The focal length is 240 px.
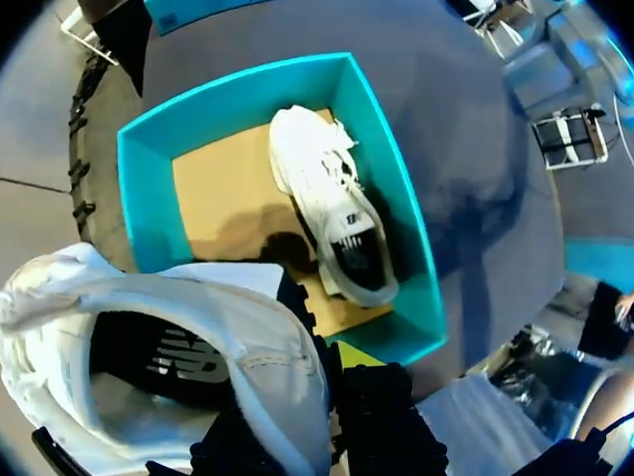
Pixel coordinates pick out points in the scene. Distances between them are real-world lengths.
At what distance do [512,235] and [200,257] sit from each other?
637 mm

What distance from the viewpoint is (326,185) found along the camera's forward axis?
260 mm

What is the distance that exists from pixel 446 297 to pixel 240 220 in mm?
383

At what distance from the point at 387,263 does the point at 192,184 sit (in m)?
0.307

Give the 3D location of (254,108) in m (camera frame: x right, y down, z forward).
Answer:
(-0.088, -0.183, 0.287)

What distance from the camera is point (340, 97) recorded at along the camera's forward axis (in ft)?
0.961

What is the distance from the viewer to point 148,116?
0.633 feet

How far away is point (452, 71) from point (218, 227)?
62.1 centimetres

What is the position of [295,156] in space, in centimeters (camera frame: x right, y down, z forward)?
(-2.6, -9.7, 26.7)

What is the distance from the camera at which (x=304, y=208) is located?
26.7cm

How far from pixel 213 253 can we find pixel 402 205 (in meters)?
0.271

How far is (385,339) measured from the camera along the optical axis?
0.933ft

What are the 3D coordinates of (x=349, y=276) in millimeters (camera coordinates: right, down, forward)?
(44, 51, 308)

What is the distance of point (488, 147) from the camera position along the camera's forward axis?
0.402 metres

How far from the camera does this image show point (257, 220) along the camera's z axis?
341 millimetres

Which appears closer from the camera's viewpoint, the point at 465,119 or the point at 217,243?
the point at 217,243

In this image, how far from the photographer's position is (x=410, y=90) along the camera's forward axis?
0.380 metres

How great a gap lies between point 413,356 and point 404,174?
0.655 feet

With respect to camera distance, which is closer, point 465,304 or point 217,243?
point 217,243

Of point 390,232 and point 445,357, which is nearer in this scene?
point 390,232

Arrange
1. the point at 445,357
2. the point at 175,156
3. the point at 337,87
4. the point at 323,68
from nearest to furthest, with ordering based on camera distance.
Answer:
the point at 323,68
the point at 337,87
the point at 175,156
the point at 445,357

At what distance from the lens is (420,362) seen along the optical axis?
1.237ft

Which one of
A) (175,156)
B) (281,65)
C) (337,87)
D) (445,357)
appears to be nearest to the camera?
(281,65)
